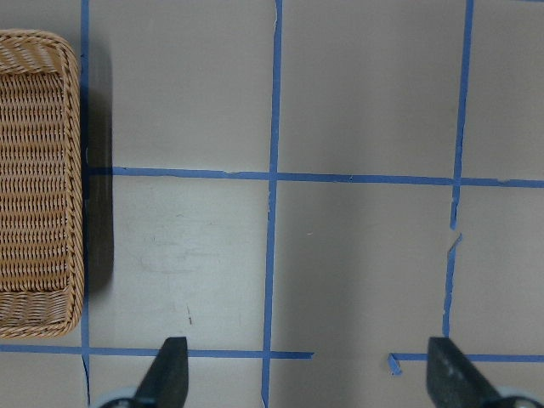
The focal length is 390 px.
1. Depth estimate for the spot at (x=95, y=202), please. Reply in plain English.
It's roughly 50.9 centimetres from the lens.
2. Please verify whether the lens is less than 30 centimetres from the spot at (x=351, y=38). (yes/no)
No.
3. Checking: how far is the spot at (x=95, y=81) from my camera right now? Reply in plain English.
I'd say 49.7 centimetres.
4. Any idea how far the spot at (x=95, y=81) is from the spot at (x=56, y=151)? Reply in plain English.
Somewhere around 10.2 centimetres.
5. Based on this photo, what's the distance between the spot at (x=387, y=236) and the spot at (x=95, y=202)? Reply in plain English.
38.2 centimetres or so.
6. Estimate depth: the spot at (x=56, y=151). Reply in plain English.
Roughly 49.5 centimetres.
